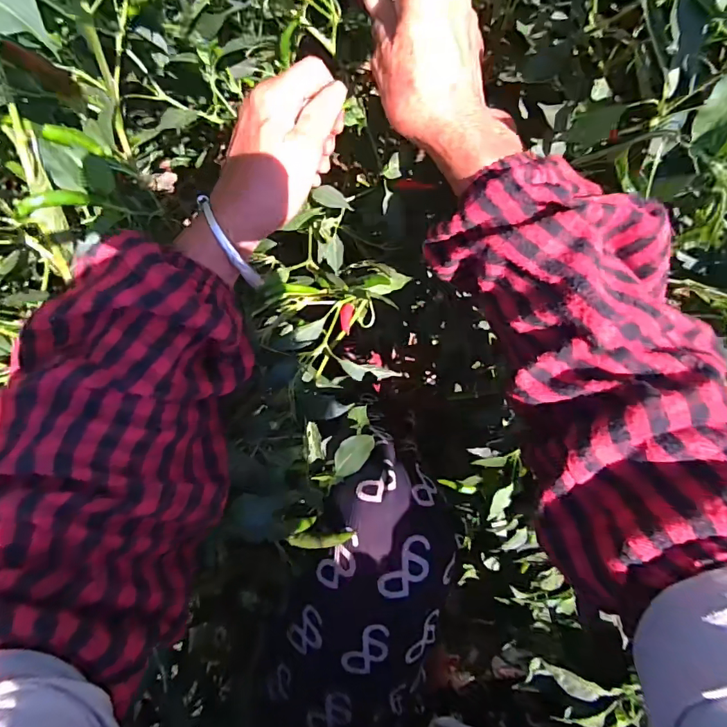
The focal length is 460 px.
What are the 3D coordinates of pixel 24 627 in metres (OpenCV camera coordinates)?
(-0.135, 0.103, 0.191)

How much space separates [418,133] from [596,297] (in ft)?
0.460

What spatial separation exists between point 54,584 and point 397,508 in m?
0.186

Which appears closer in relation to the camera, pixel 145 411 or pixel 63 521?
pixel 63 521

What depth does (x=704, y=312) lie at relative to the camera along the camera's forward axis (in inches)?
11.52

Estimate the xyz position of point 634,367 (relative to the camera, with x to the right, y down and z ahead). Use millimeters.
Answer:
(127, 0, 225)

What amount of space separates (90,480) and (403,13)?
0.300m

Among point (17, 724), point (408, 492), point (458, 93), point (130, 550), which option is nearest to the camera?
point (17, 724)

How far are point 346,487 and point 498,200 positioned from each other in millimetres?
203

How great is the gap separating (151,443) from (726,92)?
0.299 metres

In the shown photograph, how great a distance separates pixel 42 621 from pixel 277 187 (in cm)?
23.1

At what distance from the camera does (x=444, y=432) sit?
71.1cm

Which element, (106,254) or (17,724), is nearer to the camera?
(17,724)

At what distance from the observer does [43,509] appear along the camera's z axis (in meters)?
0.209

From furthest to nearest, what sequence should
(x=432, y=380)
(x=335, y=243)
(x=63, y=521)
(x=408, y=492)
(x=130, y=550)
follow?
(x=432, y=380) → (x=335, y=243) → (x=408, y=492) → (x=130, y=550) → (x=63, y=521)

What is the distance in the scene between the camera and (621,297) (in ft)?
0.736

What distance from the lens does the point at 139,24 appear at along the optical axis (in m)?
0.299

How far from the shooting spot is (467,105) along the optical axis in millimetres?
261

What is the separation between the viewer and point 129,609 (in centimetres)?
22.6

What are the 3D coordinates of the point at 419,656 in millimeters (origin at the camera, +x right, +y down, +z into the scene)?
(35, 186, 321)

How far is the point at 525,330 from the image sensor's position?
0.251 metres

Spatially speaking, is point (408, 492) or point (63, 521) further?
point (408, 492)

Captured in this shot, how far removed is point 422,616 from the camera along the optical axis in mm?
318
